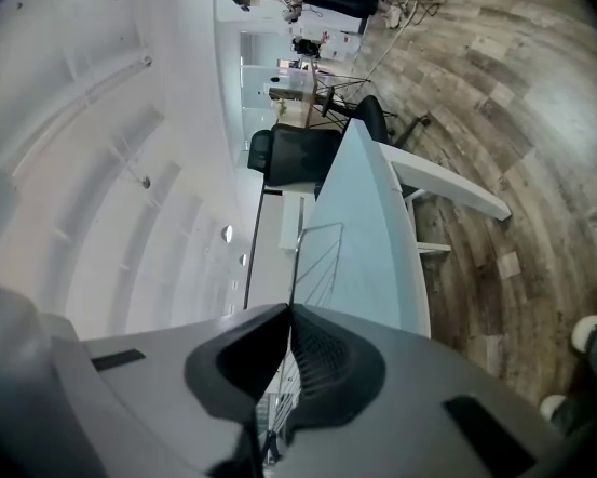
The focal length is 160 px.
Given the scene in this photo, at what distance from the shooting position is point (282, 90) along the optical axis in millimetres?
2110

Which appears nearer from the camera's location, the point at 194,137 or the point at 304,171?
the point at 304,171

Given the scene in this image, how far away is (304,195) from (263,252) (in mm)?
439

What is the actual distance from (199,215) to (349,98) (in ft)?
15.10

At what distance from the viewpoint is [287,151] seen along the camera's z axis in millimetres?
1107

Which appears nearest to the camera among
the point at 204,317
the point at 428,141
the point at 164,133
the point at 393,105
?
the point at 428,141

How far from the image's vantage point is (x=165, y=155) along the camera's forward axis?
2774 mm

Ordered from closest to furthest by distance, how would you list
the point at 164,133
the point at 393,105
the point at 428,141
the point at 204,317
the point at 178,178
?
the point at 428,141, the point at 393,105, the point at 164,133, the point at 178,178, the point at 204,317

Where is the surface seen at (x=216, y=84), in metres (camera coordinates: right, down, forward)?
(-1.427, -2.663, 1.954)

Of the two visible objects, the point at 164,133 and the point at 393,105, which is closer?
the point at 393,105

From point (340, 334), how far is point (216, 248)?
5.65 m

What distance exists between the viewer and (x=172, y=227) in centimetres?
336.4

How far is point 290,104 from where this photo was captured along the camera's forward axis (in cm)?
151.4

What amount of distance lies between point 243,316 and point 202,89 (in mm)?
3697

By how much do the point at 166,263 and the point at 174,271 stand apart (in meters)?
0.35

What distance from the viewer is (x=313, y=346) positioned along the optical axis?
8.6 cm

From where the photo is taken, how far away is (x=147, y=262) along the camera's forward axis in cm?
267.5

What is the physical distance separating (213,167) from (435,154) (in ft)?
14.17

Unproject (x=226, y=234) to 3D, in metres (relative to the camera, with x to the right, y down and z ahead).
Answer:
(-2.128, -0.126, 4.558)

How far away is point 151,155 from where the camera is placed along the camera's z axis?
2341 millimetres

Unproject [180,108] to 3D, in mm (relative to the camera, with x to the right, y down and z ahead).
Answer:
(-2331, -2541, 2210)

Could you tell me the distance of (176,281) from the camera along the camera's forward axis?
3557mm

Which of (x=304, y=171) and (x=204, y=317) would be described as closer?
(x=304, y=171)
